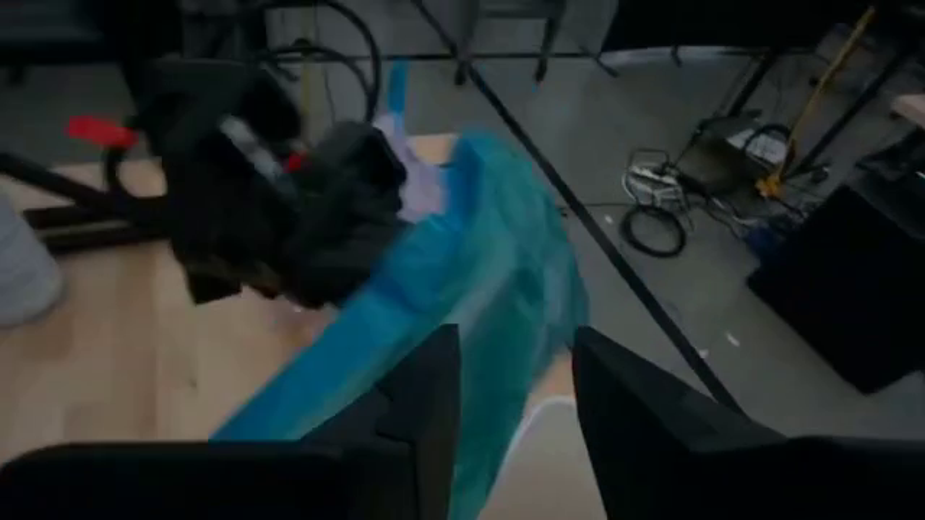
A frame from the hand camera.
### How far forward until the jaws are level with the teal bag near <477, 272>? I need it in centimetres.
8.7

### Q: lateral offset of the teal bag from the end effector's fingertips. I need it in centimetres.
left: 1.0

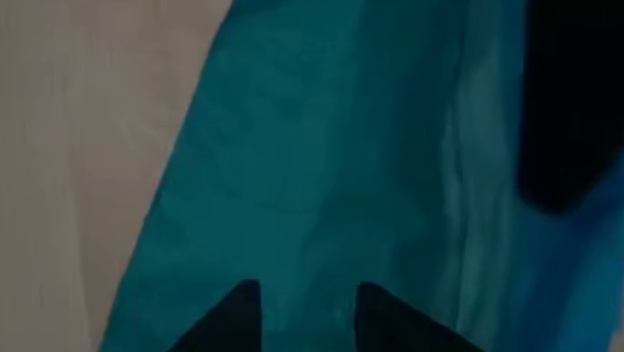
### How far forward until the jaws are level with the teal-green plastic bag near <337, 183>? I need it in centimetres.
10.2

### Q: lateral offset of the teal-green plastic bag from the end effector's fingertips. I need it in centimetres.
right: 1.9

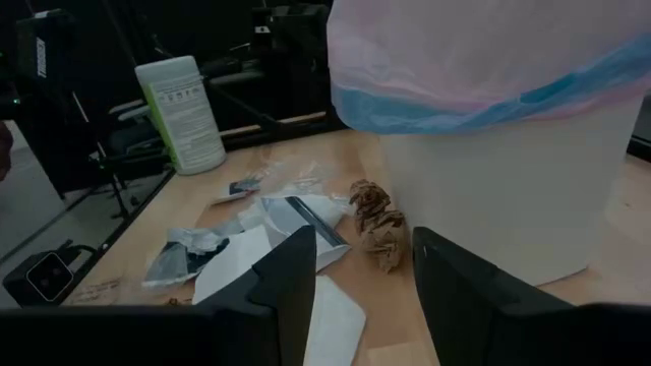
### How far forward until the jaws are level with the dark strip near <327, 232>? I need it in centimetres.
24.4

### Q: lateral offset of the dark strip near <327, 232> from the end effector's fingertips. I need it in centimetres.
left: 1.7

